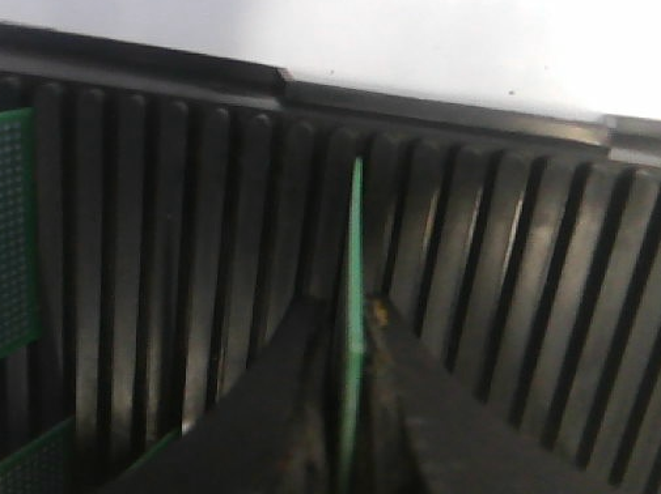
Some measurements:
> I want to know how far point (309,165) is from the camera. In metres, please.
The depth is 0.147 m.
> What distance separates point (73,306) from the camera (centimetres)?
Depth: 16.7 cm.
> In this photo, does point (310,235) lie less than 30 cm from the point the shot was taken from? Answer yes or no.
Yes.
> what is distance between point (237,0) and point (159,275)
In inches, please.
approx 3.0 in
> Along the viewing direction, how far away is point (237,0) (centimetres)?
Roughly 16.9 cm.
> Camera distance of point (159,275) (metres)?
The depth is 0.161 m.
